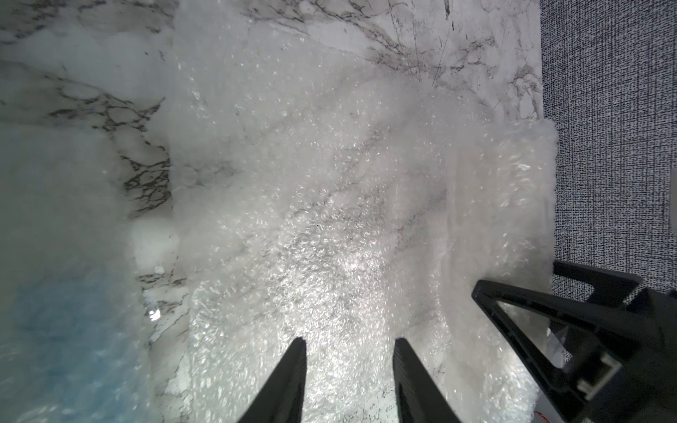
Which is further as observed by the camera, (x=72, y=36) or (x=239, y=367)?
(x=239, y=367)

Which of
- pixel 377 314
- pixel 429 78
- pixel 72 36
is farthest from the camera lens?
pixel 429 78

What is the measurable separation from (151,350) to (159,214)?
0.077 m

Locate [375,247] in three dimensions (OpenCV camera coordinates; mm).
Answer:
(29, 30, 234)

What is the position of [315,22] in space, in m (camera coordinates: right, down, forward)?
(-0.025, -0.147, 0.192)

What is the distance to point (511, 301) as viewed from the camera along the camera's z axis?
142 millimetres

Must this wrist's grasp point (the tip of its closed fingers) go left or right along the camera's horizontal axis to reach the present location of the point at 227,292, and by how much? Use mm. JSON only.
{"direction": "left", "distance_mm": 83}

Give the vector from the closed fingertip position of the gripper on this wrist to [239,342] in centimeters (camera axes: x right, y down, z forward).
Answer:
(-7.6, 3.4, 7.4)

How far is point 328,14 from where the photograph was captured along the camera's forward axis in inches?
7.80

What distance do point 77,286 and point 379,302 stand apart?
0.706 ft

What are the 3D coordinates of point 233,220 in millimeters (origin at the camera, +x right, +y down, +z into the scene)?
(-78, 3, 165)

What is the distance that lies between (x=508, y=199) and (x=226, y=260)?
0.191m

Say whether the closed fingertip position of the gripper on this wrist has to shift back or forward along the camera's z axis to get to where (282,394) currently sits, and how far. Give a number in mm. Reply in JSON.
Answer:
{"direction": "back", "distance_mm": 30}

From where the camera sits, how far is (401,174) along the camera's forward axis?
0.817ft

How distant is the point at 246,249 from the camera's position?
0.170 meters

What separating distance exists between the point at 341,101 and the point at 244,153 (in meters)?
0.095

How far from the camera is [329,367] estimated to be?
210 mm

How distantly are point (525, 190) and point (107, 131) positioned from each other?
244mm

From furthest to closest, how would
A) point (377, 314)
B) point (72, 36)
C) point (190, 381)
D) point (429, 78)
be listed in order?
1. point (429, 78)
2. point (377, 314)
3. point (190, 381)
4. point (72, 36)

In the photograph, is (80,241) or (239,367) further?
(239,367)

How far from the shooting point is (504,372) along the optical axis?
6.40 inches

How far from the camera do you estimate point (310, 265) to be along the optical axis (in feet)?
0.647

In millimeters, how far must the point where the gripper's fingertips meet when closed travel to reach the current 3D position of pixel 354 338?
142

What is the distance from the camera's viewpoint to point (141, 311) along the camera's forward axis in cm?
13.9

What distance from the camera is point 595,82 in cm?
43.2

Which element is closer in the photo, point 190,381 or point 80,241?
point 80,241

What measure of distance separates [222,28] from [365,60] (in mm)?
119
